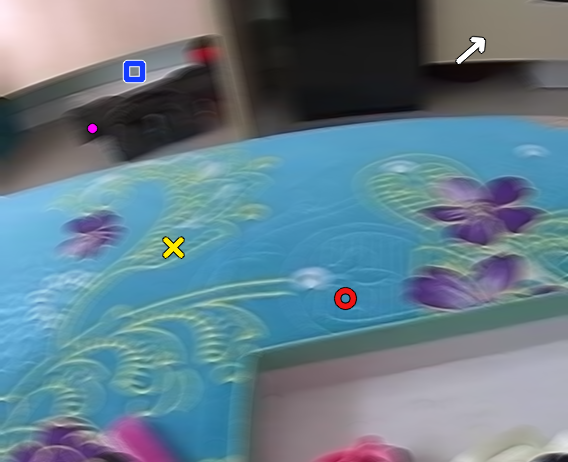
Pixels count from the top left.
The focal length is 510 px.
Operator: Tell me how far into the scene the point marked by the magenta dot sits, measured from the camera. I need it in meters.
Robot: 1.224 meters
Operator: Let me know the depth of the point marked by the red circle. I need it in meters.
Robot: 0.254 meters
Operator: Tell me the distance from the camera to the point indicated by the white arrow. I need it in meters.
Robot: 1.155 meters
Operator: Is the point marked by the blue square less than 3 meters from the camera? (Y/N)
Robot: Y
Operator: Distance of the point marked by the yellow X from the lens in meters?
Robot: 0.304 meters
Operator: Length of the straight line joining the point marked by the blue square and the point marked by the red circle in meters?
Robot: 1.498 meters
